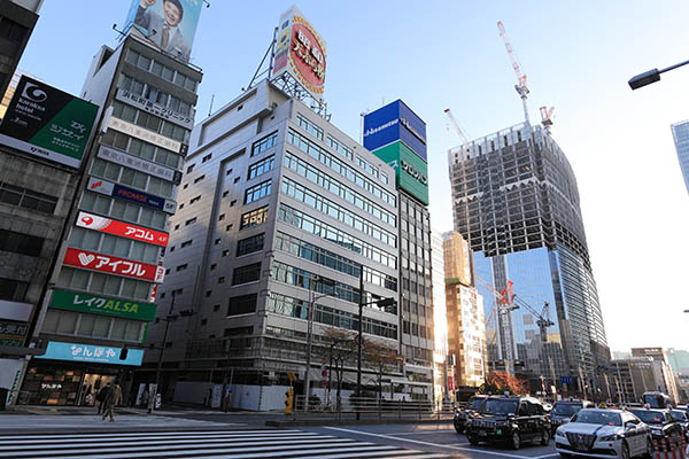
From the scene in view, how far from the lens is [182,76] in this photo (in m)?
45.9

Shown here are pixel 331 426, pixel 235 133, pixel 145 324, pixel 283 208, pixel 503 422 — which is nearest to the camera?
pixel 503 422

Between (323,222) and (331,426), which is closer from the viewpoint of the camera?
(331,426)

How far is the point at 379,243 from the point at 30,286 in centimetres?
4338

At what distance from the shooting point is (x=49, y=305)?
3172 cm

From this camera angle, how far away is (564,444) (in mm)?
12445

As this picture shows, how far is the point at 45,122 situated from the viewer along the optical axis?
34.3 metres

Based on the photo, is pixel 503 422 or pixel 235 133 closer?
pixel 503 422

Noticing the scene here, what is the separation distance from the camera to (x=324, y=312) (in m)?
48.9

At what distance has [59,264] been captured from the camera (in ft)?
107

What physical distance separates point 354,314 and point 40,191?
36.3 m

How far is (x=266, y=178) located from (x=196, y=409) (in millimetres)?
26363

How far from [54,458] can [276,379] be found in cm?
3416

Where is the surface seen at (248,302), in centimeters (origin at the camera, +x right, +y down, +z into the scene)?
(-1059, 806, 4409)

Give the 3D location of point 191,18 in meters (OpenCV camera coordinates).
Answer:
(-19.29, -26.52, 50.22)

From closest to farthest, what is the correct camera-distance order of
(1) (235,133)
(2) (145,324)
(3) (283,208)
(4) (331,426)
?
(4) (331,426) → (2) (145,324) → (3) (283,208) → (1) (235,133)

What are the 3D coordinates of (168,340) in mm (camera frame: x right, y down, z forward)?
(-23232, 14605, 52594)

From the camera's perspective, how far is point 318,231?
169 ft

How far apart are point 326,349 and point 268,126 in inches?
1184

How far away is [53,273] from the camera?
32.3 meters

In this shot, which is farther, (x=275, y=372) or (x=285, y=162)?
(x=285, y=162)

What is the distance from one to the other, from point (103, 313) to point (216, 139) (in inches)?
1355

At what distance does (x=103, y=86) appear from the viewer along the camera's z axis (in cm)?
4225
